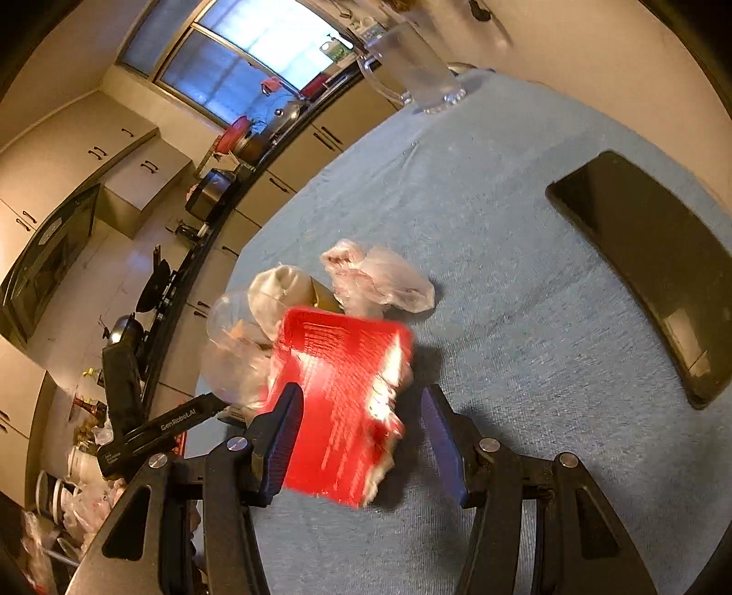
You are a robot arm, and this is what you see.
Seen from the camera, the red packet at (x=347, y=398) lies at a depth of 14.3 centimeters.
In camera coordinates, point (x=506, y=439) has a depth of 10.9 centimeters.
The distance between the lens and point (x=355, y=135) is 119.6 centimeters.
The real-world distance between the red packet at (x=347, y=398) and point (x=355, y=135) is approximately 141.8 centimeters.
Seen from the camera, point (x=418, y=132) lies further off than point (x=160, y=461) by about 26.1 centimeters.
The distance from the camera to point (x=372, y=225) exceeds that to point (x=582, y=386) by 18.6 centimeters.
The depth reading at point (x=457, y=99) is 29.8 centimeters.
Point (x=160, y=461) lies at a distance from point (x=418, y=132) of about 42.2 centimeters.
